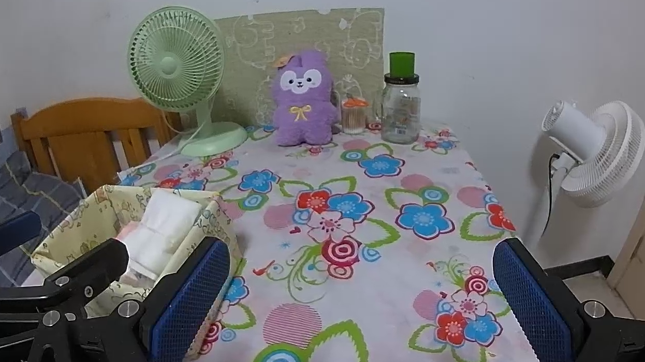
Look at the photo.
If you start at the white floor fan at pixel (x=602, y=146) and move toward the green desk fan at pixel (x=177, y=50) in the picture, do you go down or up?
Up.
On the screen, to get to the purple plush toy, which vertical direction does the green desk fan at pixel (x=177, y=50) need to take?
Down.
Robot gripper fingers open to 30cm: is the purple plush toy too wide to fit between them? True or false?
False.
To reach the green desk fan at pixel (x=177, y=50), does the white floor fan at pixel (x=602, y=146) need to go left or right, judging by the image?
Left.
